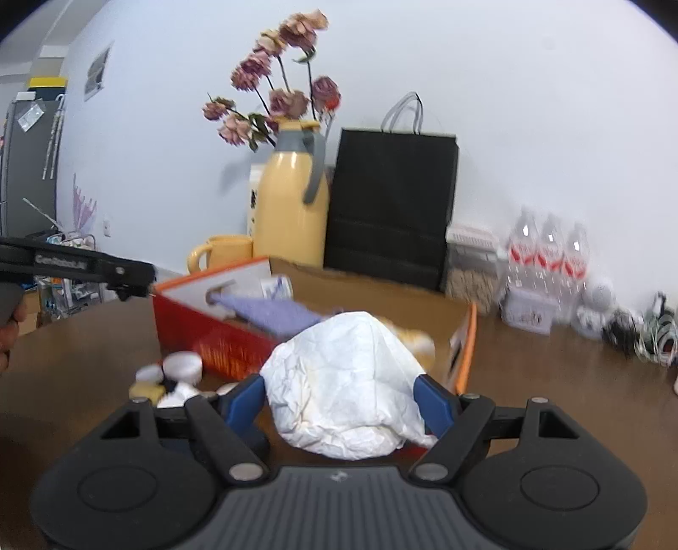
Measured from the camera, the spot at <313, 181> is 49 centimeters away.
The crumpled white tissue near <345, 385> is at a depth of 13 centimeters.
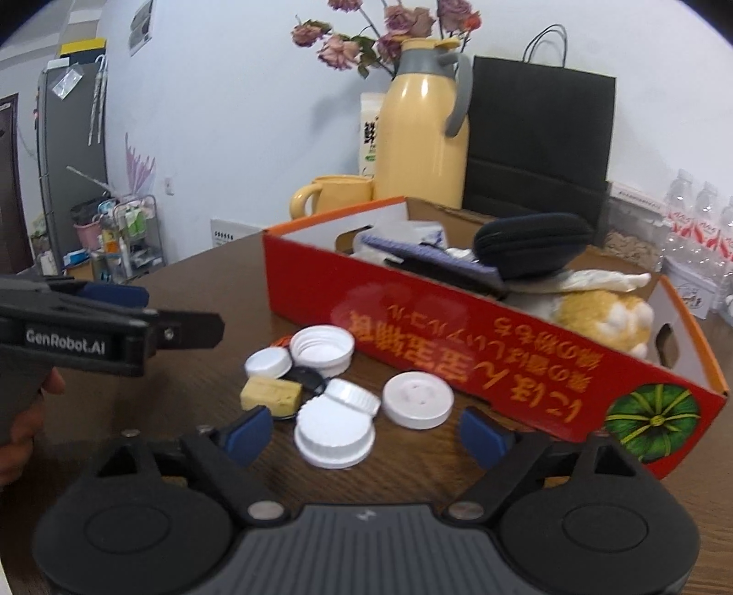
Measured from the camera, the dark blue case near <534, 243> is 17 centimeters away.
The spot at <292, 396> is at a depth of 18 centimeters.
